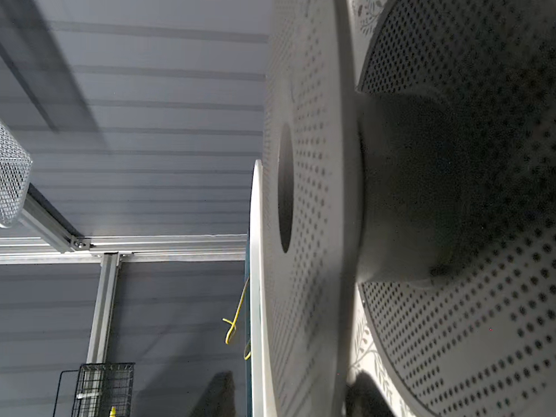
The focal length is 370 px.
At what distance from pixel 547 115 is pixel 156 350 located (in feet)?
2.870

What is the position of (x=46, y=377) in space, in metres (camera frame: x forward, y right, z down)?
(0.800, -0.467, 0.318)

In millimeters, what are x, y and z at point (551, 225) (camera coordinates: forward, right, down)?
(92, 70, 4)

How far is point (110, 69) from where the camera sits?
0.414m

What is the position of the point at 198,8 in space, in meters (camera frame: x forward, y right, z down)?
(0.348, -0.076, -0.180)

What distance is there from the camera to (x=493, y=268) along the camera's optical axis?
11.0 centimetres

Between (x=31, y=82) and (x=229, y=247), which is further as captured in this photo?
(x=229, y=247)

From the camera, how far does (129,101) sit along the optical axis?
46.4cm

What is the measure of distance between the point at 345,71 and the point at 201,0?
0.327 meters

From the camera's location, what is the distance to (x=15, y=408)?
2.543ft

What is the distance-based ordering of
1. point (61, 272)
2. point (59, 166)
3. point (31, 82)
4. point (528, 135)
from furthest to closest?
point (61, 272) > point (59, 166) > point (31, 82) > point (528, 135)

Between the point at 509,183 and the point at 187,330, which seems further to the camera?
the point at 187,330

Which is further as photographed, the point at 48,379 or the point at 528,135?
the point at 48,379

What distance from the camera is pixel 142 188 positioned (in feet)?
2.219

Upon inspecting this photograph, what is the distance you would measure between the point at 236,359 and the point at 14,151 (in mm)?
587

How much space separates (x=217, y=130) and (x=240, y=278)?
1.532 ft

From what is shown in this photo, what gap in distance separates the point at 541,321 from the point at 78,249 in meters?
0.929

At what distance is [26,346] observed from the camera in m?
0.817

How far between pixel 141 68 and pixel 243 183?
0.986ft

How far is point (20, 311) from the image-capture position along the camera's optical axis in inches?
33.01

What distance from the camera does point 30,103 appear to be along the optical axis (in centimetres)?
45.8

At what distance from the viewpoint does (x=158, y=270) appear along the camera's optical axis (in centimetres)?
90.1

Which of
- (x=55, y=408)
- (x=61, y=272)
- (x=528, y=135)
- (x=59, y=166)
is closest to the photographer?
(x=528, y=135)
